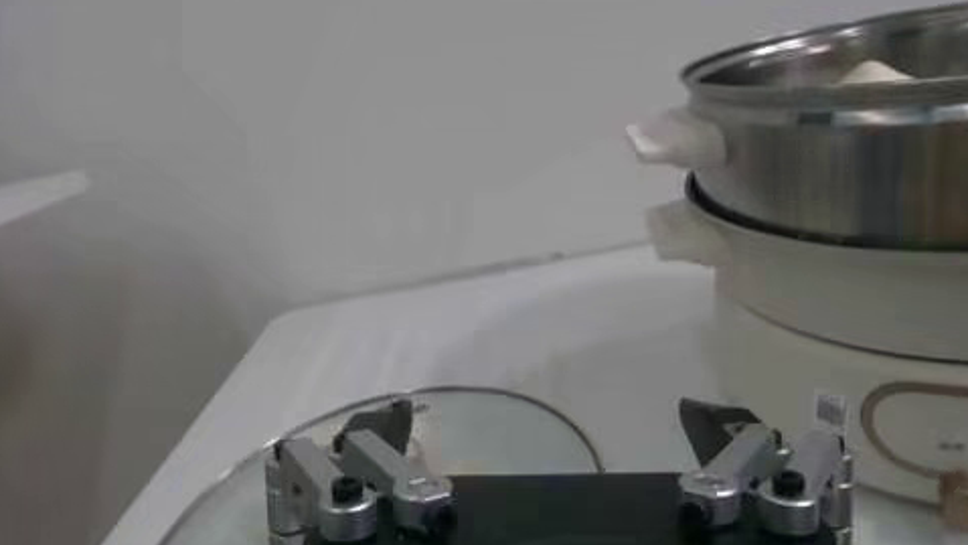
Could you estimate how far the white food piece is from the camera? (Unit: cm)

Around 43.3 centimetres

